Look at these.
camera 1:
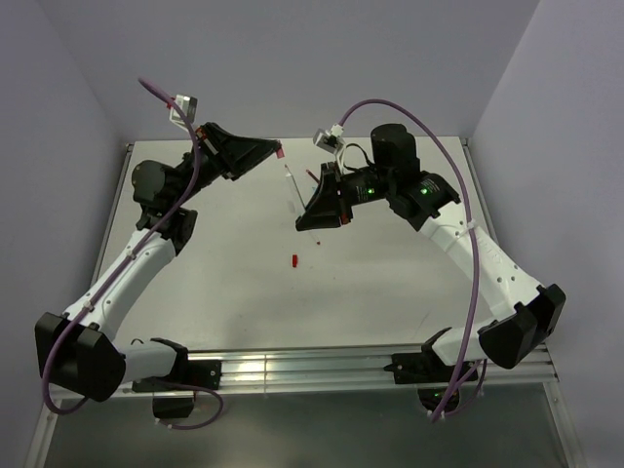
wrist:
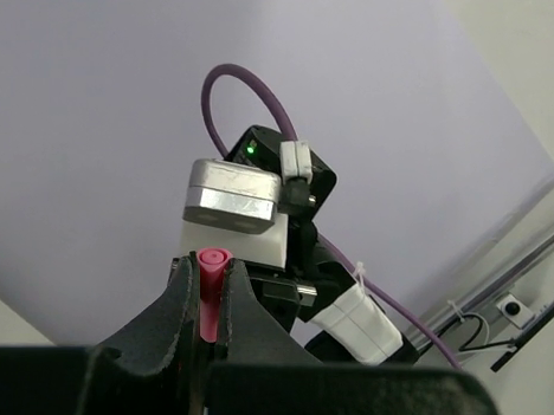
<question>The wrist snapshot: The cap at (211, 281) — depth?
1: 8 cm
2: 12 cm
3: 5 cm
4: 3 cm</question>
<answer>2</answer>
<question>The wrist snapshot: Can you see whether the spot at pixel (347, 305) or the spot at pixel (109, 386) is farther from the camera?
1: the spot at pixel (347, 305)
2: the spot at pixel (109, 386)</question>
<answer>1</answer>
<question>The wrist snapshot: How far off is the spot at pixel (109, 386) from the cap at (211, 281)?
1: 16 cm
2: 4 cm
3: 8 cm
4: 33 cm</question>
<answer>3</answer>
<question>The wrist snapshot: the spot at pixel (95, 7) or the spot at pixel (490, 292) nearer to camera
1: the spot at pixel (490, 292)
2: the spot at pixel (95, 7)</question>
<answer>2</answer>
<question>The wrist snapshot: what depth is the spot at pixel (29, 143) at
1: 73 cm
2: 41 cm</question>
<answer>1</answer>
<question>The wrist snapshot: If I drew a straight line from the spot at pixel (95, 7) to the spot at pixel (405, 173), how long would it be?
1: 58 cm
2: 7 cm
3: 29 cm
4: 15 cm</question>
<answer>1</answer>
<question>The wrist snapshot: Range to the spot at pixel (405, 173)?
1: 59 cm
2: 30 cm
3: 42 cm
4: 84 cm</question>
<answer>4</answer>
